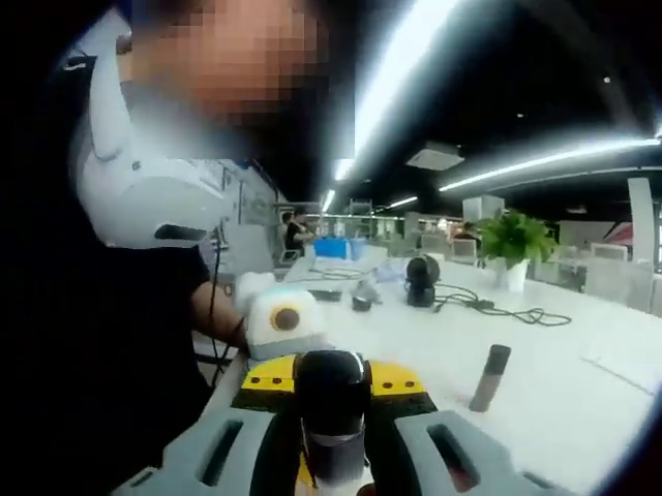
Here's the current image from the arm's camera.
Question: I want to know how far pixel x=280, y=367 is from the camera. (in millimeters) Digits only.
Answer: 88

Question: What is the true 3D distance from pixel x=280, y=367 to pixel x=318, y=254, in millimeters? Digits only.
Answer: 1416

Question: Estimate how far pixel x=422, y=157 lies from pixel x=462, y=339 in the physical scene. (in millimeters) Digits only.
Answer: 3950

